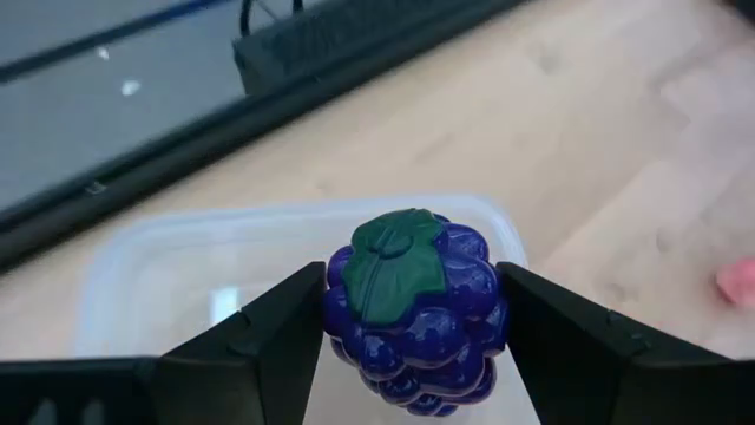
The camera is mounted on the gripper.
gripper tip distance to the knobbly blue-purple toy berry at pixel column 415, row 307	2.9cm
